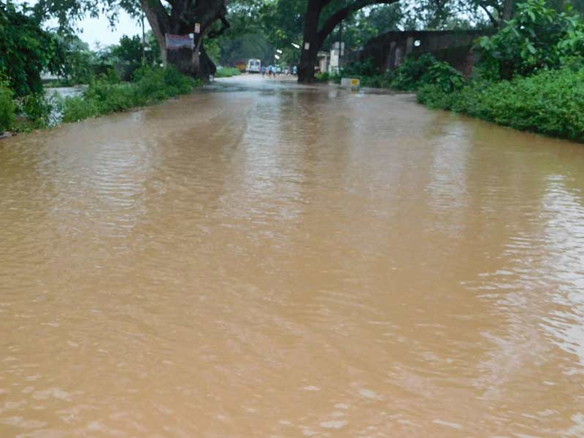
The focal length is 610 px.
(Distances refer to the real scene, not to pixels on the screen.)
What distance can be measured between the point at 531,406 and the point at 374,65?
38798 mm

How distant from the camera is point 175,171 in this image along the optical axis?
7.14 metres

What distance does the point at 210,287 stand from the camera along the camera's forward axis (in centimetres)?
368

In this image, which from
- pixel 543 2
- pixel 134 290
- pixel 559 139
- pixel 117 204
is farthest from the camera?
pixel 543 2

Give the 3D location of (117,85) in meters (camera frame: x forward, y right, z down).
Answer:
(17.24, -4.98, -3.80)

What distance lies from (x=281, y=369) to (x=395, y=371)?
0.52m

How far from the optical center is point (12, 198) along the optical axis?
5727mm

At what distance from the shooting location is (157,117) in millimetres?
13945

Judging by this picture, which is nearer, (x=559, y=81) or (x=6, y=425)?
(x=6, y=425)

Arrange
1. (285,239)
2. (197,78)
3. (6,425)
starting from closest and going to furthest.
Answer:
1. (6,425)
2. (285,239)
3. (197,78)

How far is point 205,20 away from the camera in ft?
88.4

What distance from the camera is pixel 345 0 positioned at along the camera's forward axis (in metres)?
39.7

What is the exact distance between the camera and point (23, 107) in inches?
452

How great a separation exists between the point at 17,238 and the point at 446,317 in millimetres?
3137

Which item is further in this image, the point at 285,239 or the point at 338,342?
the point at 285,239

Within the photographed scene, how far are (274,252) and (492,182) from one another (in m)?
3.60

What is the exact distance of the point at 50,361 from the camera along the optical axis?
2.75m

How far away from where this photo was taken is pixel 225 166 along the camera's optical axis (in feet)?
24.8

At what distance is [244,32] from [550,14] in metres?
27.5

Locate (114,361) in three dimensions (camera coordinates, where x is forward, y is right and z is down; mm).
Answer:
(2770, -811, 654)

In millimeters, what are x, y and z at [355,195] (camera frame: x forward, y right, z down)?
(6177, 645, -240)

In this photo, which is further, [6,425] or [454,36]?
[454,36]

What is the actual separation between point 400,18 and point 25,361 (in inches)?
2037
